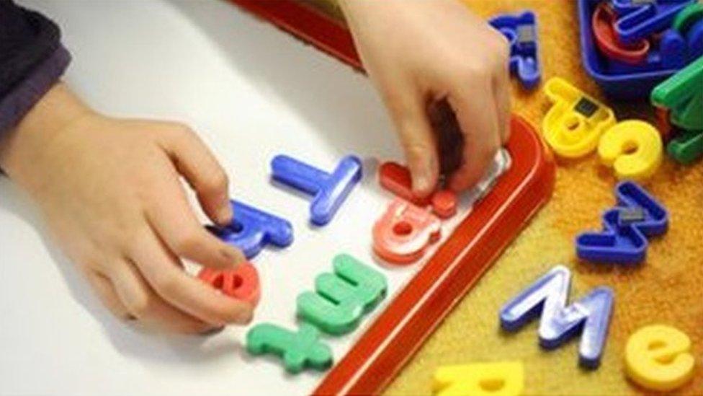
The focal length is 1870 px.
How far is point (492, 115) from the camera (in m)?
0.719
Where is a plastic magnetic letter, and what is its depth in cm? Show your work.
Pixel: (562, 314)
Edge pixels: (514, 297), (606, 330)
Span in the image = √((606 - 514)² + (330 - 297)²) = 98 px
Real span ≈ 3.7 cm
Depth = focal length · real span / span in the image = 1870 · 3.7 / 98 = 70.6 cm
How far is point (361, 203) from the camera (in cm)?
75.0
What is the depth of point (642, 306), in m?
0.710
